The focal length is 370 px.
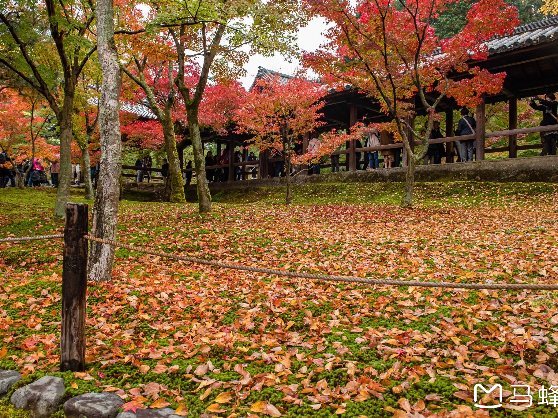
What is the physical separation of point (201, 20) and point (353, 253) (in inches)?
179

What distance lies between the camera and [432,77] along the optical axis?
903cm

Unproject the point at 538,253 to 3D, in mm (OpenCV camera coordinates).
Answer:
(3384, 582, 4800)

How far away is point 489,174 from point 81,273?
421 inches

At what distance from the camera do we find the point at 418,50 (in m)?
8.17

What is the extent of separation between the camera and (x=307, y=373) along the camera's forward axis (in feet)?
8.87

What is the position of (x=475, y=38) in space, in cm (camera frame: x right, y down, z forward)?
(445, -385, 833)

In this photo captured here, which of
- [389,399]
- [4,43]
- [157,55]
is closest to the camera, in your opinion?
[389,399]

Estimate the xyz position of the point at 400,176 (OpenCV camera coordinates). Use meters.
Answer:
(3.97, -1.05, 12.03)

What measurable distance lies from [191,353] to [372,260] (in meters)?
3.03

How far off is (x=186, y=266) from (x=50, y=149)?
51.4 feet

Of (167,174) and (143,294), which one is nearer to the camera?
(143,294)

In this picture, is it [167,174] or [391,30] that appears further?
[167,174]

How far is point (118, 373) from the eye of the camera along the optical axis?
9.17 feet

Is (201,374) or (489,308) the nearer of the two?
(201,374)

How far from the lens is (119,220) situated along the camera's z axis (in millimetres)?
8279

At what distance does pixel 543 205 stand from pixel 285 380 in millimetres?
7981

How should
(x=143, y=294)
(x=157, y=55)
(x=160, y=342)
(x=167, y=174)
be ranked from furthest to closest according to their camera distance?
(x=167, y=174), (x=157, y=55), (x=143, y=294), (x=160, y=342)

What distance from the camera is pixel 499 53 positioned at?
376 inches

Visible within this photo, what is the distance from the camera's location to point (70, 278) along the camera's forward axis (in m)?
2.68

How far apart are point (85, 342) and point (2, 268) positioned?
12.2ft

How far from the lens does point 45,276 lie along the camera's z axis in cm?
499

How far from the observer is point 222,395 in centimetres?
247
